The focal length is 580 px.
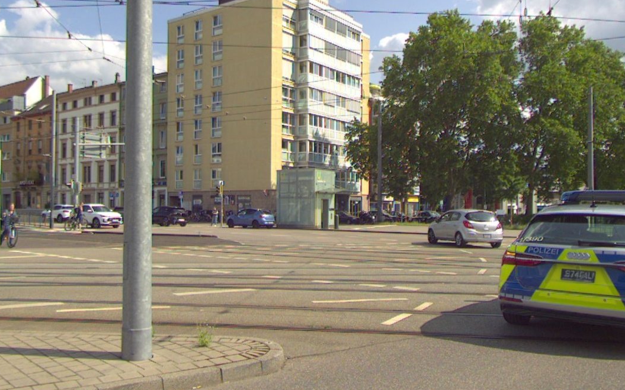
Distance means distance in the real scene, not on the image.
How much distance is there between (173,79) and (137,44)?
2556 inches

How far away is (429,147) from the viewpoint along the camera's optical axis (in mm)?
58222

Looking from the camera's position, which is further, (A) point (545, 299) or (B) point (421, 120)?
(B) point (421, 120)

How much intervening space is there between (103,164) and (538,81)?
5157 centimetres

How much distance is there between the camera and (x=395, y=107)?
57.5m

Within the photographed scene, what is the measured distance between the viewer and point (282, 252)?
56.8 feet

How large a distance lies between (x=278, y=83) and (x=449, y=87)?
1761 cm

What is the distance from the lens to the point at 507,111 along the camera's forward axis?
55.2 meters

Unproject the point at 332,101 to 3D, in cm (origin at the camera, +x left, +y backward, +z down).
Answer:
(-215, -6643, -1011)

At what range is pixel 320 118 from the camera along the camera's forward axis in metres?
64.4

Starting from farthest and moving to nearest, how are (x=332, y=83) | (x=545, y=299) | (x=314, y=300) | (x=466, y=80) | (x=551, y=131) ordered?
(x=332, y=83)
(x=551, y=131)
(x=466, y=80)
(x=314, y=300)
(x=545, y=299)

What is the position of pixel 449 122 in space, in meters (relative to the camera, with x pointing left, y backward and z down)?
(-13.81, -61.40, -7.09)

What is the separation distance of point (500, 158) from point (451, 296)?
50.8 metres

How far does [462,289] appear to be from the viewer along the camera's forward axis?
403 inches

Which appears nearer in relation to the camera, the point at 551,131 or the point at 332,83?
the point at 551,131

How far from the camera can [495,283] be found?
6400 millimetres

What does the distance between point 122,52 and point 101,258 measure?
10.7 meters

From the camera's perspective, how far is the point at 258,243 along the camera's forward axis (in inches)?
828

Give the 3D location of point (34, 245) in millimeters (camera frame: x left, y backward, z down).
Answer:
(8820, -17737, 1561)

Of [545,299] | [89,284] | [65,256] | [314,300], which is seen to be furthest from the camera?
[65,256]

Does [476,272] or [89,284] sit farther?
[476,272]

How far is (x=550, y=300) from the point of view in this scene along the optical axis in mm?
6032

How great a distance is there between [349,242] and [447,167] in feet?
125
